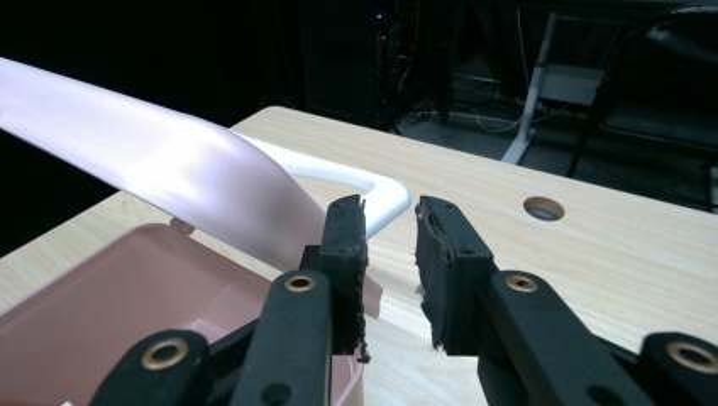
Which of these two is further from the camera: the spot at pixel x=329, y=153, the spot at pixel x=556, y=173?
=> the spot at pixel x=556, y=173
Please tell me the depth of the spot at pixel x=366, y=388 as seen from the camera.
=> approx. 30.9 cm
I'm checking: the spot at pixel x=295, y=276 further than 5 cm from the camera? Yes or no?
=> yes
Which object lies further away from the lens, the spot at pixel x=554, y=120 or the spot at pixel x=491, y=383?
=> the spot at pixel x=554, y=120
Along the viewing direction, how far away is the spot at pixel x=717, y=210?
=> approx. 133.7 cm
